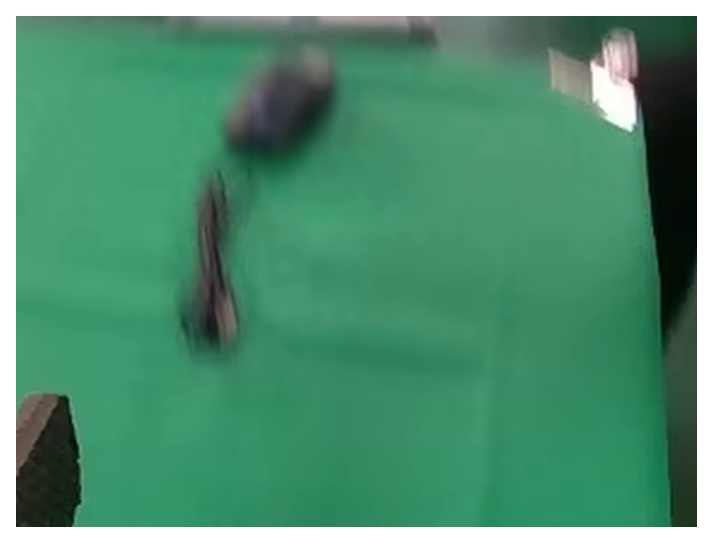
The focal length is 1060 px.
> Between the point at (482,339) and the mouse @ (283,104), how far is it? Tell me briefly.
The mouse @ (283,104) and the point at (482,339) are 23.0 cm apart.
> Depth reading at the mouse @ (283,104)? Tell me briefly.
The depth of the mouse @ (283,104) is 74.3 cm.
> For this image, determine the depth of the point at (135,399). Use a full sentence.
In this image, the depth of the point at (135,399) is roughly 58.7 cm.
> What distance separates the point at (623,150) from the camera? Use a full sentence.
Seen from the camera, the point at (623,150) lies at a depth of 75.8 cm.
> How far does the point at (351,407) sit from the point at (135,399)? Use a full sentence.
In the real scene, the point at (135,399) and the point at (351,407) are separated by 12.1 cm, point to point.
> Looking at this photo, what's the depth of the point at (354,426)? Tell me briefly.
The point at (354,426) sits 58.0 cm from the camera.
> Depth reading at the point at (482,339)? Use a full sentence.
Along the camera's viewing axis, the point at (482,339) is 62.8 cm out.
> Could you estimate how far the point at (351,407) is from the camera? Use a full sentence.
The range from the camera to the point at (351,407) is 58.9 cm.
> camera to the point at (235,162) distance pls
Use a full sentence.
From where the picture was taken, the point at (235,162) is about 73.1 cm away.
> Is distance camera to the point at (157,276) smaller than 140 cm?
Yes
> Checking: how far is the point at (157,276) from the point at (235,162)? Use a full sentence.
The point at (157,276) and the point at (235,162) are 11.6 cm apart.
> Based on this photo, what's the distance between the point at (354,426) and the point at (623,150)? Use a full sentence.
A string stretched from the point at (354,426) to the point at (623,150) would measure 31.1 cm.
